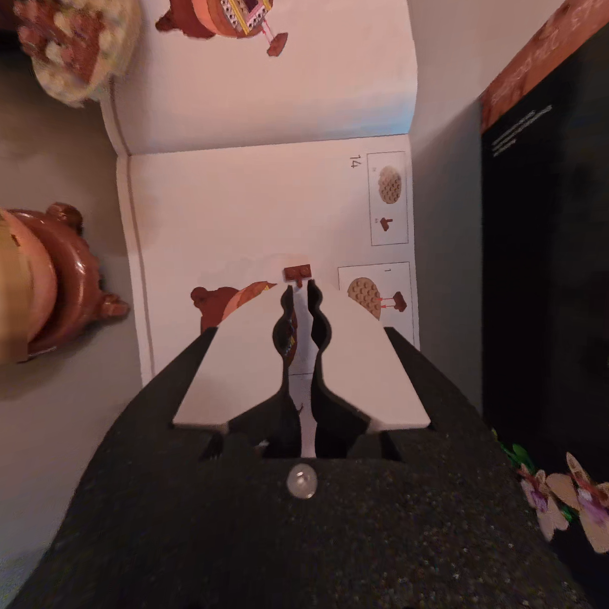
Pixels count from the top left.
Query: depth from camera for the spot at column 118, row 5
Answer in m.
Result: Approximately 0.068 m.
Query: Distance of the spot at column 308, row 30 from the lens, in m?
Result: I'd say 0.146 m.
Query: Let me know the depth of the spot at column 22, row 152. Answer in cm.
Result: Around 15.3 cm.
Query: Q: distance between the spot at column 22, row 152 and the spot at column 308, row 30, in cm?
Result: Estimated: 18.3 cm.
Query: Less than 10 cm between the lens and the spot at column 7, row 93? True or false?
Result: false
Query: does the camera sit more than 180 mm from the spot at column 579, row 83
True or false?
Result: false
